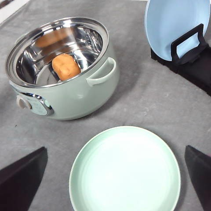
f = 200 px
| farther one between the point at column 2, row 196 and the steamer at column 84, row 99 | the steamer at column 84, row 99 |
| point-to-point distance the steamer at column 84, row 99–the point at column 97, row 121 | 77 mm |
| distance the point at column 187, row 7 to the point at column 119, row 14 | 305 mm |
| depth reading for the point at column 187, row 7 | 490 mm |
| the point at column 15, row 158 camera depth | 463 mm |
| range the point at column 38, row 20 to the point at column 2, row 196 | 895 mm |
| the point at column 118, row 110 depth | 476 mm |
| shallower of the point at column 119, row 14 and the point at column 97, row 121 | the point at column 97, row 121 |
